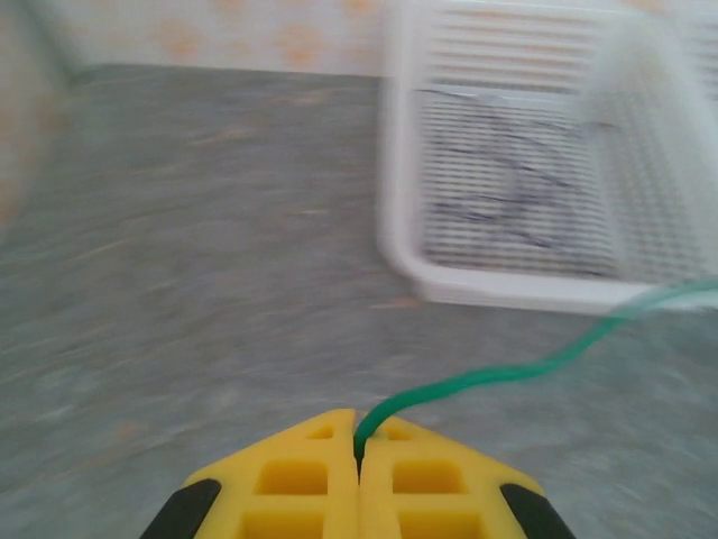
Input: Which has more distance from the camera: point (466, 137) or point (42, 492)?
Output: point (466, 137)
Input: How far away does point (273, 428) sit from the point where this was shot?
Output: 330 mm
Input: How far is it from point (184, 39) over to point (110, 219)?
Output: 243 mm
Input: How much distance separates the camera from point (149, 147)?
Output: 472 mm
Input: What is the true 3D distance from point (149, 147) to point (466, 137)?
Output: 343 mm
Input: From where the camera is, is point (223, 309) the more distant one compared to point (184, 39)? Write 1 for yes and 0 for no.
Output: 0
Input: How far from the camera would you say point (110, 219) is?
Output: 423 mm
Input: Between point (273, 428) and point (42, 492), how far is it?
Output: 162 mm
